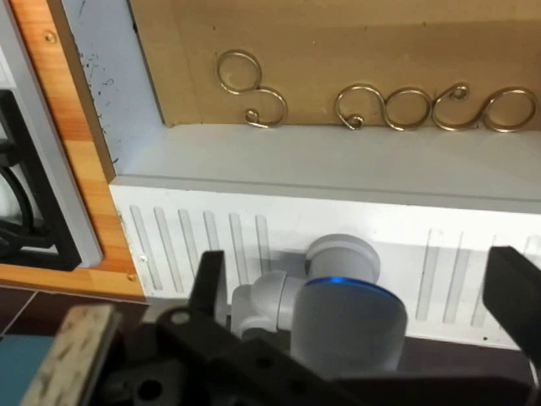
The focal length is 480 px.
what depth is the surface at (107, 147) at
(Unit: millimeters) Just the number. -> 332
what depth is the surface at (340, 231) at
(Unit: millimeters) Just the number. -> 282
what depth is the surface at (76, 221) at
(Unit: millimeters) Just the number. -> 343
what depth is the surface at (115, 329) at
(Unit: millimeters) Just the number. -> 108
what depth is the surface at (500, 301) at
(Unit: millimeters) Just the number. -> 149
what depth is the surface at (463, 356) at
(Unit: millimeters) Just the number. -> 305
